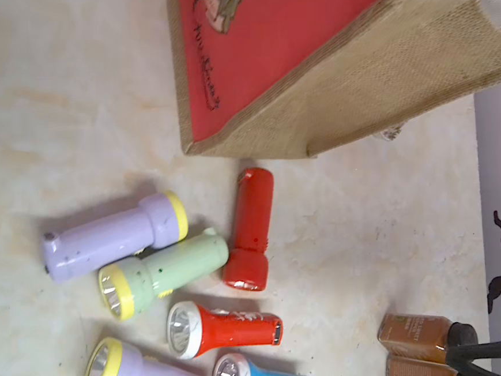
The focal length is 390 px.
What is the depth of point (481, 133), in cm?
81.3
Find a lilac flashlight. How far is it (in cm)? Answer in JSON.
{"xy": [112, 237], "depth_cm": 31.9}
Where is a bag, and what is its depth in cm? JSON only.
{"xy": [331, 33], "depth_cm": 24.3}
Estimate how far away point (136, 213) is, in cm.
33.3
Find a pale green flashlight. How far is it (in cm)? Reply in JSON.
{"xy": [135, 281], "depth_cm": 31.6}
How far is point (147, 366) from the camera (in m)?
0.325
